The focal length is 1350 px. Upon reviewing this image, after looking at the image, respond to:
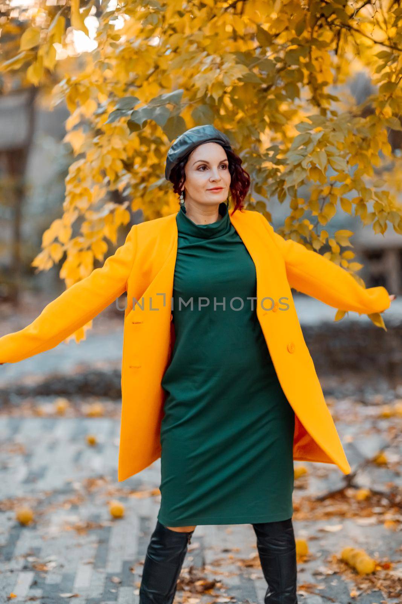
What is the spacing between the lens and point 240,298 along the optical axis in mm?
4016

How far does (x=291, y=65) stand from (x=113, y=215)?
1498mm

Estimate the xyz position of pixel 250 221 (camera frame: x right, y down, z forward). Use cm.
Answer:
(16, -26, 427)

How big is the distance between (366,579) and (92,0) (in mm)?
2615

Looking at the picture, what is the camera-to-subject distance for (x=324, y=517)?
6.85 meters

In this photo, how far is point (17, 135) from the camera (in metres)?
28.9

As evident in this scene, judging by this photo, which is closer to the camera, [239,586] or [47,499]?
[239,586]

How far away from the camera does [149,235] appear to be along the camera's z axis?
162 inches

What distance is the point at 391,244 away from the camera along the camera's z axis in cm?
2673

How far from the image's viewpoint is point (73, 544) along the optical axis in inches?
251

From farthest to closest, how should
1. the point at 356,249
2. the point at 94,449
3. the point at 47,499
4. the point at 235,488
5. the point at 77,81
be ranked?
the point at 356,249 > the point at 94,449 > the point at 47,499 > the point at 77,81 > the point at 235,488

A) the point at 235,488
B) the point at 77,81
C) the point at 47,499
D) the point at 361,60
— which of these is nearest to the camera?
the point at 235,488

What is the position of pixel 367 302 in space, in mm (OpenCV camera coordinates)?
(526, 1, 4258)

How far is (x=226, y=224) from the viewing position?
4129 millimetres

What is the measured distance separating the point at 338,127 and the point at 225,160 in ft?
2.27

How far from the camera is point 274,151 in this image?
16.7 ft

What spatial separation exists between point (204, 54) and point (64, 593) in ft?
7.13

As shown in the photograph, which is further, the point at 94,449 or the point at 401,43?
the point at 94,449

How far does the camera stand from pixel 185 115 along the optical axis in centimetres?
571

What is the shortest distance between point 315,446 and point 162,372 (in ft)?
1.86

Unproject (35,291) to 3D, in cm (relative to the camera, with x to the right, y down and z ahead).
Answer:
(-394, -26, 3219)

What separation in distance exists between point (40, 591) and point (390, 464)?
3.51 m

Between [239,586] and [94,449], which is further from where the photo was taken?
[94,449]
